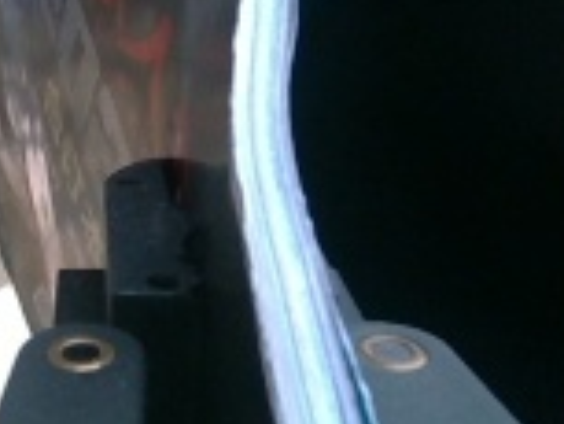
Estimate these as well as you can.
- How much distance lies between point (514,60) and point (399,208), point to point? (in m)
= 0.30
- Estimate how far from the lens point (488,234) is. (in m)
= 1.36
- Can you tell how far point (514,60) is from the camera? (in m)
= 1.37
